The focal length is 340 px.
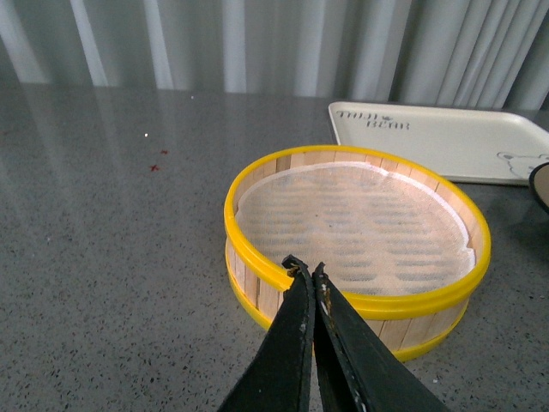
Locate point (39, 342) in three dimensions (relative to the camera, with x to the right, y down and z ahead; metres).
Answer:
(-0.170, 0.094, 0.245)

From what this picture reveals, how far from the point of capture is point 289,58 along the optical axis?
2.304 feet

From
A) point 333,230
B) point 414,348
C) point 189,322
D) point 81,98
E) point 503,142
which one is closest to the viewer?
point 414,348

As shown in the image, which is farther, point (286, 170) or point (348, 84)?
point (348, 84)

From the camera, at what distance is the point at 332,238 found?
310mm

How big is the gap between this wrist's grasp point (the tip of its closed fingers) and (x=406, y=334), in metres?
0.159

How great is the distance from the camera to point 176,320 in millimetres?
265

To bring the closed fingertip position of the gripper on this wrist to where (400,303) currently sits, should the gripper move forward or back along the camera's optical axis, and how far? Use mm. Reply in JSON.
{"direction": "forward", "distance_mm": 106}

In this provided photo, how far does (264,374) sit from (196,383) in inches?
7.54

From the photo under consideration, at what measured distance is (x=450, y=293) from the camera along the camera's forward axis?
21.7cm

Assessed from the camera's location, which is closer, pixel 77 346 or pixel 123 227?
pixel 77 346

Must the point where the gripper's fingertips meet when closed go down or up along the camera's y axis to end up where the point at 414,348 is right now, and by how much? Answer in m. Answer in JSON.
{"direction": "down", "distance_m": 0.074}

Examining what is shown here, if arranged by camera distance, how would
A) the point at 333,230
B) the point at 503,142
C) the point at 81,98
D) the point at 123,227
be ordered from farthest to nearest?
the point at 81,98
the point at 503,142
the point at 123,227
the point at 333,230

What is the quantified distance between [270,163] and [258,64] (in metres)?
0.426

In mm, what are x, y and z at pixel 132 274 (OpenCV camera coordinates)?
(-125, 56, 301)

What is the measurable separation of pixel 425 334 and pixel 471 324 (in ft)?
0.229

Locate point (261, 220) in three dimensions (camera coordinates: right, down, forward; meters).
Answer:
(-0.012, 0.008, 0.323)

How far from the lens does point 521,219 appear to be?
1.310 ft

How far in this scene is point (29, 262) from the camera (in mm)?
308

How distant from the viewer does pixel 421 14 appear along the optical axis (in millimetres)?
641

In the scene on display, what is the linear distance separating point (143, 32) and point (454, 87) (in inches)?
24.94

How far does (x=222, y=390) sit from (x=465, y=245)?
221 millimetres

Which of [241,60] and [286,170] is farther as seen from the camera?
[241,60]

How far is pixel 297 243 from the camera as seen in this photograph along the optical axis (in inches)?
11.86

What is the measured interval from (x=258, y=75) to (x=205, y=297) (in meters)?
0.557

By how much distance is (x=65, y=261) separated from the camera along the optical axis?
310 mm

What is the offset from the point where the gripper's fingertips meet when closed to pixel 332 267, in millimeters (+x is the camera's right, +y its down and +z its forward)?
(39, 24, 178)
